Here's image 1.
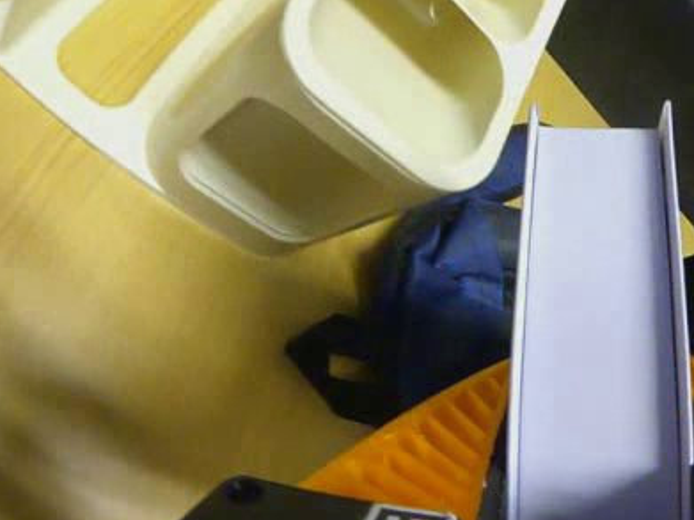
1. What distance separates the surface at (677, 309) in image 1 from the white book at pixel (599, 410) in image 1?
0.031 meters.
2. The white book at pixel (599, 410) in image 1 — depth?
0.106 meters.
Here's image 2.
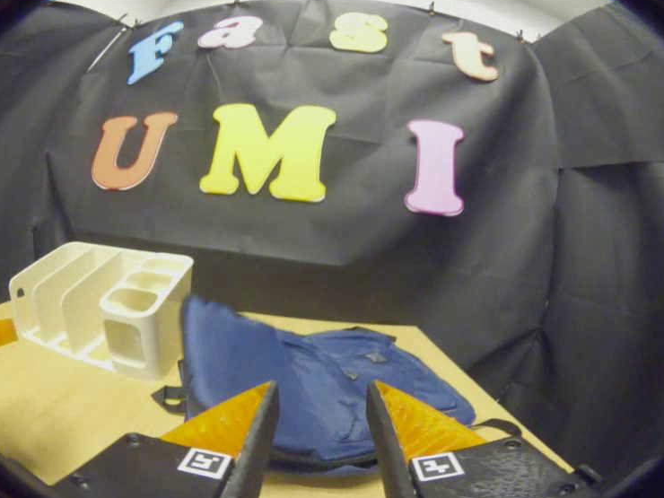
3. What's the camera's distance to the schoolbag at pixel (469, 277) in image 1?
0.348 meters.
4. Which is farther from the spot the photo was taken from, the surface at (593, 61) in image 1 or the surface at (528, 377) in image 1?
The surface at (593, 61) in image 1.
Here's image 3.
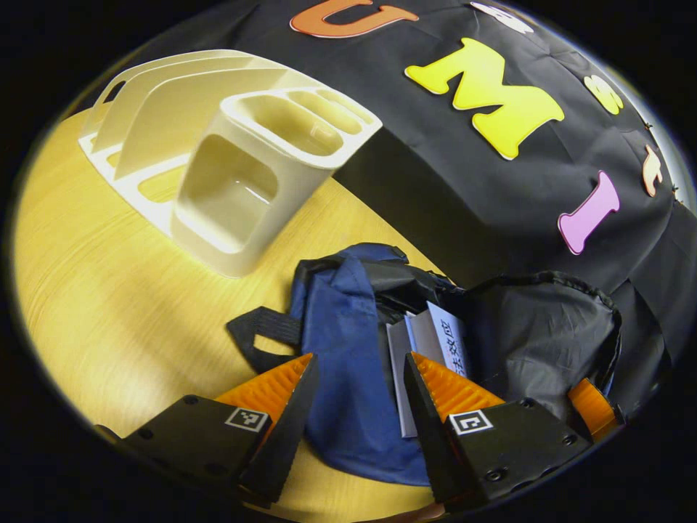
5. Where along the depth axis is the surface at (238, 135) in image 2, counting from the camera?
0.780 meters.
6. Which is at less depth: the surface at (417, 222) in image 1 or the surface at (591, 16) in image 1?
The surface at (417, 222) in image 1.
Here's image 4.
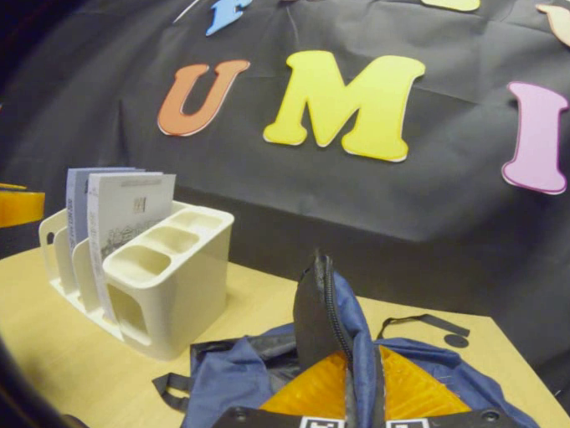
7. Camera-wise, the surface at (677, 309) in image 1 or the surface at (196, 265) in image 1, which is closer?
The surface at (677, 309) in image 1.
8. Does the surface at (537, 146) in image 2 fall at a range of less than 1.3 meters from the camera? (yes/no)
Yes.
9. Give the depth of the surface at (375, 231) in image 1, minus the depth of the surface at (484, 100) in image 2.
-0.438 meters.
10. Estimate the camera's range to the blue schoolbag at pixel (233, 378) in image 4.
0.260 meters.
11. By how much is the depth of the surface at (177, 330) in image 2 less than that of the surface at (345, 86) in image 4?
0.142 meters.
